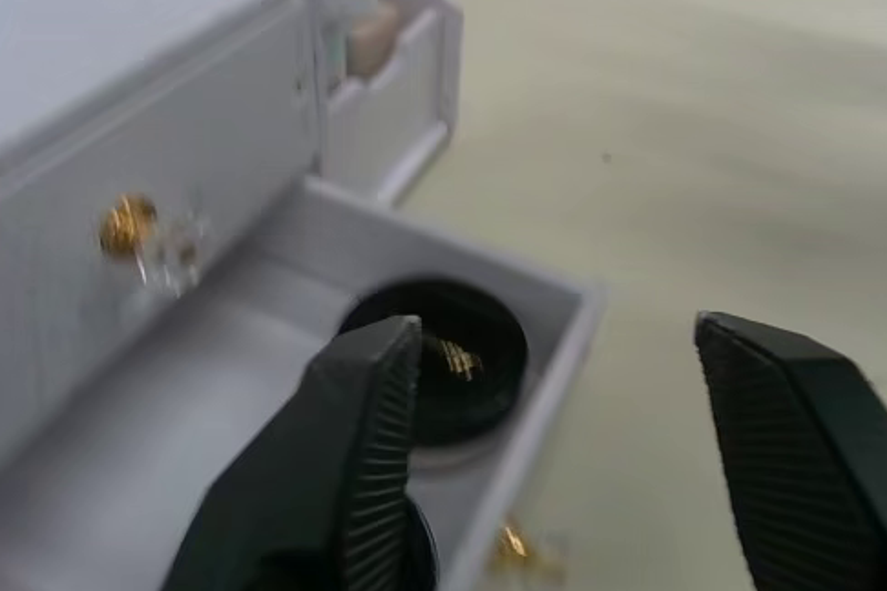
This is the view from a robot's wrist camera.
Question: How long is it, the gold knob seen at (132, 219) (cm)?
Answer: 1.4 centimetres.

